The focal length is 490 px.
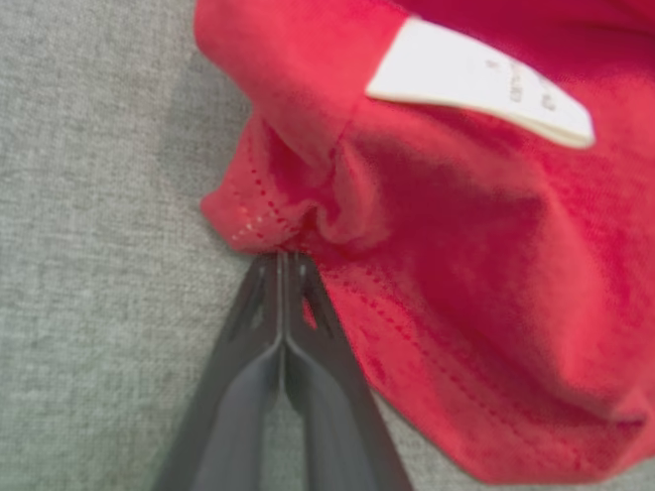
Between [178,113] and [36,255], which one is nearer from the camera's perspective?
[36,255]

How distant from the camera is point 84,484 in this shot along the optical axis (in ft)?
0.234

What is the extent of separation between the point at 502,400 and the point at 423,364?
0.018 m

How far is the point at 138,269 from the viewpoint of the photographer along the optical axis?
8.5cm

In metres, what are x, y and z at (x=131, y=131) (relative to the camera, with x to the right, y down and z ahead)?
(-0.039, -0.023, 0.093)

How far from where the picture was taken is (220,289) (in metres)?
0.090

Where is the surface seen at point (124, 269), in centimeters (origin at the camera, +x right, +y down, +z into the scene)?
(-3.6, 0.4, 8.4)

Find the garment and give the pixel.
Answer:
(526, 277)

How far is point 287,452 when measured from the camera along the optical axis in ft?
0.285

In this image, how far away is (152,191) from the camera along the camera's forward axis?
0.296 ft

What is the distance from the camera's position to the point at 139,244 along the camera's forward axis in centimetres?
8.6

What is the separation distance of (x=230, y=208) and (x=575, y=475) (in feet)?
0.299

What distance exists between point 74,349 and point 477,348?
0.077m

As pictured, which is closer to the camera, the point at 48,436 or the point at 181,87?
the point at 48,436

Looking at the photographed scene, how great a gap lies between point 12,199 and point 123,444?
1.82 inches

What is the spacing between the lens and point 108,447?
0.243 feet

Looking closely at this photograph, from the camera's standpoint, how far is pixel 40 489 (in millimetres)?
68
